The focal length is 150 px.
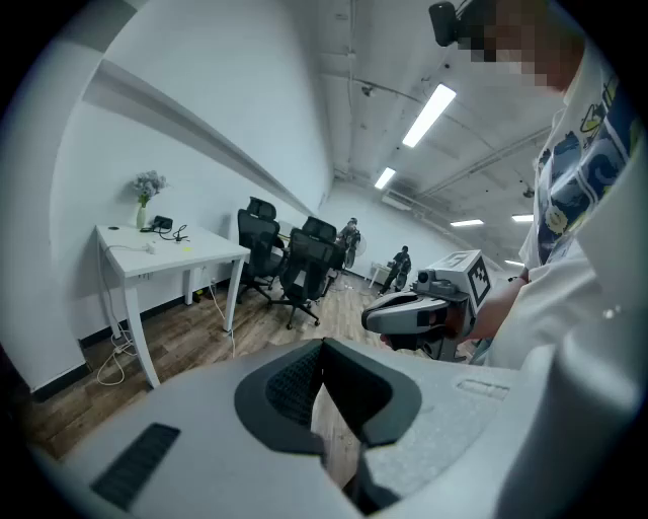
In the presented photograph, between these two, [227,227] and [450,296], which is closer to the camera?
[450,296]

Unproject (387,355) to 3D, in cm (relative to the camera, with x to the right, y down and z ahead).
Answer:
(3.5, 5.3, 7.2)

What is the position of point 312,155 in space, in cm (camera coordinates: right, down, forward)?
(-23.4, -203.2, 267.3)

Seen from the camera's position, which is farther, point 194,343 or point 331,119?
point 331,119

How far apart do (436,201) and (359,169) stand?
2999mm

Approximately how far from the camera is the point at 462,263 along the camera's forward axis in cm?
16.2

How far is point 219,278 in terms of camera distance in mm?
1647

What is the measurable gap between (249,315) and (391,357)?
1743 mm

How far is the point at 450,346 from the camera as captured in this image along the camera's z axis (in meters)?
0.158

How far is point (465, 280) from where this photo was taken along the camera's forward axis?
0.480 ft

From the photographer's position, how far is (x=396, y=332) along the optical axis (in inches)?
6.28

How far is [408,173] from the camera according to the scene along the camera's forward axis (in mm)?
3785

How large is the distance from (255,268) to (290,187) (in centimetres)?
149.8

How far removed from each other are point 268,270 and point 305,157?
2091 mm

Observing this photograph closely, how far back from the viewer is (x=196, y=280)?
1.291m

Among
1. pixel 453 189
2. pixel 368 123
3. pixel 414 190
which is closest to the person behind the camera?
pixel 368 123

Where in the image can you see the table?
[167, 248]

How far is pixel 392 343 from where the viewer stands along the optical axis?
191mm
